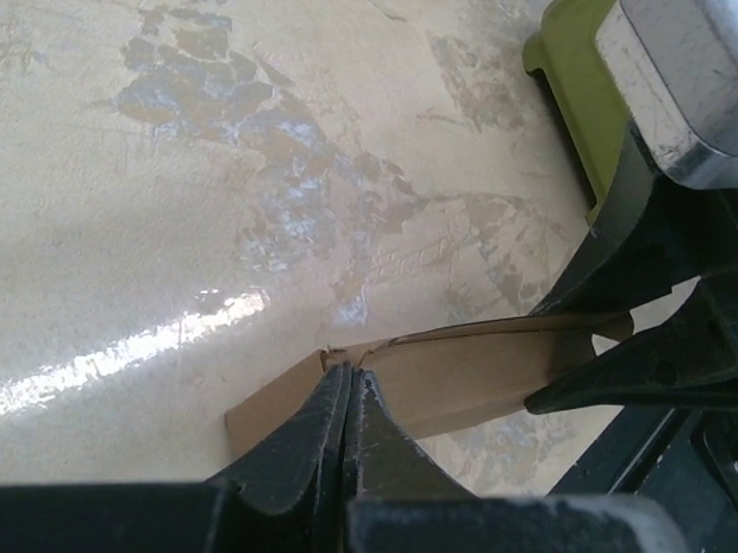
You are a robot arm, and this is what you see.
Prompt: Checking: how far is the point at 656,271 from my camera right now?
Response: Maybe 19 cm.

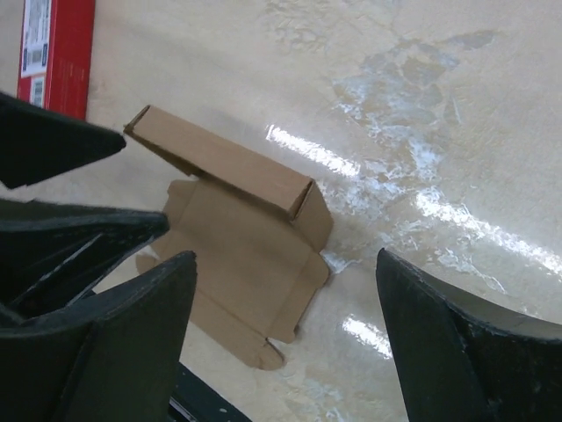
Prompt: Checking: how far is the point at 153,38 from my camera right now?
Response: Maybe 34 cm.

